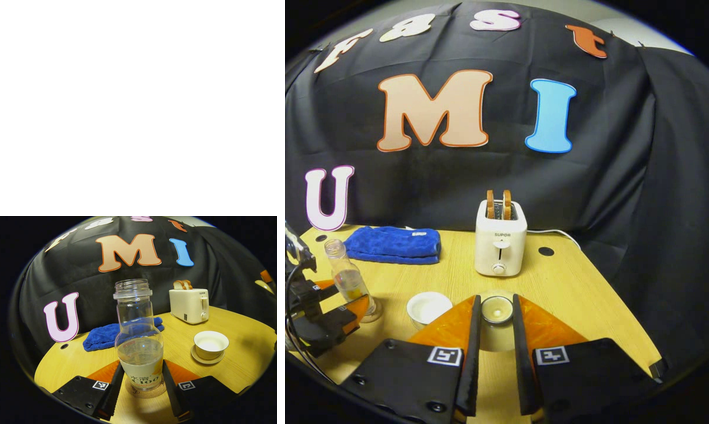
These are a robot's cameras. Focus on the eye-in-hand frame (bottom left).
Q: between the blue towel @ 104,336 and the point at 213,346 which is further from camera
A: The blue towel @ 104,336.
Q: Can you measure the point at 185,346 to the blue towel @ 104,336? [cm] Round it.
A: Just about 27 centimeters.
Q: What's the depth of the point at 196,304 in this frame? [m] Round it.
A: I'd estimate 0.30 meters.
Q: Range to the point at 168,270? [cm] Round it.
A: About 45 centimeters from the camera.
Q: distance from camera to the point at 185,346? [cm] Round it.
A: Roughly 22 centimeters.
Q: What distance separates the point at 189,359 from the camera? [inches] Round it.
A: Estimated at 7 inches.
